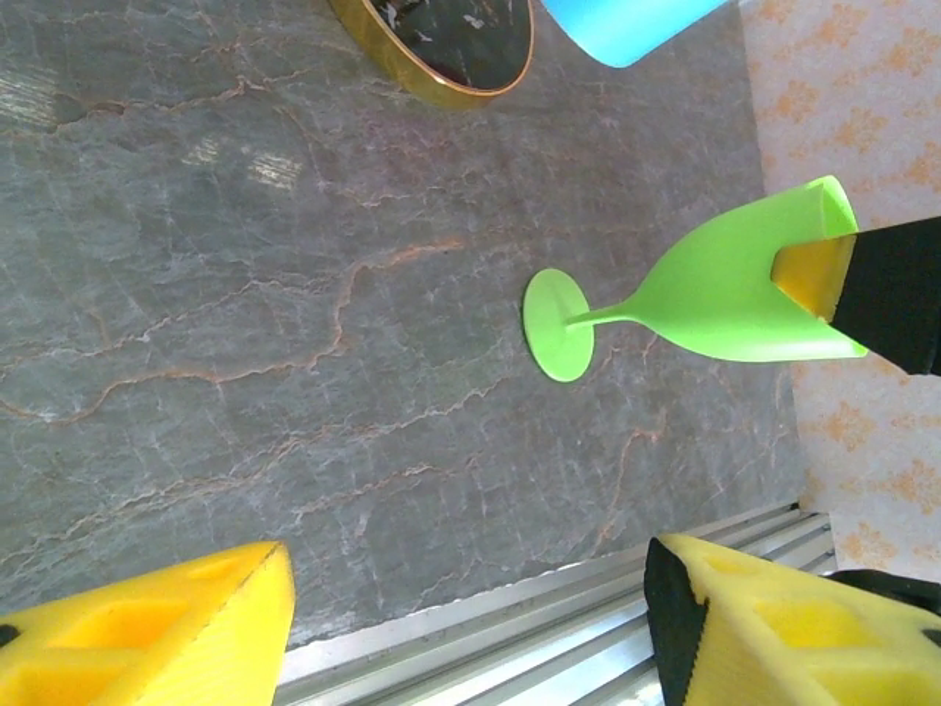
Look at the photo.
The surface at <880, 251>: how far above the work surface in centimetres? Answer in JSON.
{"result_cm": 18.9}

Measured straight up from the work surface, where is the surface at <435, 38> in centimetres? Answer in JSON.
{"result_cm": 2.0}

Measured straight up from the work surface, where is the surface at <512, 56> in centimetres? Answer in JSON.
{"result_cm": 2.1}

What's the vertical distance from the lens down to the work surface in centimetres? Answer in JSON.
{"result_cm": 23.1}

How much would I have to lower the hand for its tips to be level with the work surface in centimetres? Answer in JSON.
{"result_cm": 15.9}

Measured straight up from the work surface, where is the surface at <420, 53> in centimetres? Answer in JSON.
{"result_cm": 1.9}

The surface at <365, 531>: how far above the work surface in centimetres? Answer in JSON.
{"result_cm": 0.0}

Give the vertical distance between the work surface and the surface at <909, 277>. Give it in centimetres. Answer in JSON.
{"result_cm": 19.6}

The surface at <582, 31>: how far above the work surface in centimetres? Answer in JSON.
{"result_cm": 14.7}

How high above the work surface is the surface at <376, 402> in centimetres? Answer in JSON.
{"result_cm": 0.0}

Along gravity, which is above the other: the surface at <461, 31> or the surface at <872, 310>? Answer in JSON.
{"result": "surface at <872, 310>"}

